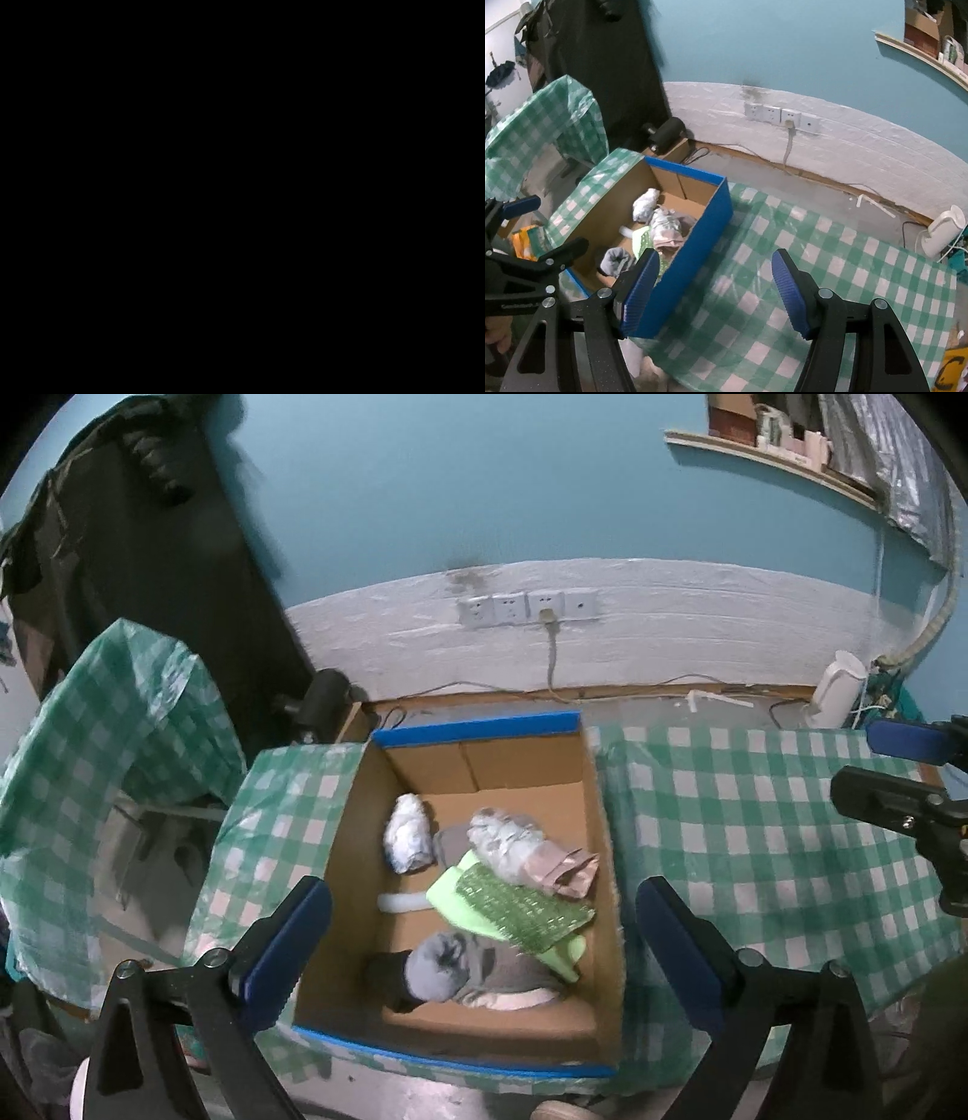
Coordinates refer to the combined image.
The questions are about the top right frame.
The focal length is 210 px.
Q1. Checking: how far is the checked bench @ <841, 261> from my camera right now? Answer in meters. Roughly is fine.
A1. 0.34 m

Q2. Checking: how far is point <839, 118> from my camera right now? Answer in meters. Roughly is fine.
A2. 0.68 m

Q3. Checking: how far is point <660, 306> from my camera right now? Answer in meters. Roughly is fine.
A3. 0.27 m

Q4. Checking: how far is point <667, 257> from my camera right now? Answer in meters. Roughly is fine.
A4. 0.30 m

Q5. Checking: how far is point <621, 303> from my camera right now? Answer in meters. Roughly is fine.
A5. 0.07 m

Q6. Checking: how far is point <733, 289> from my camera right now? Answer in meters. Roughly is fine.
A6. 0.33 m

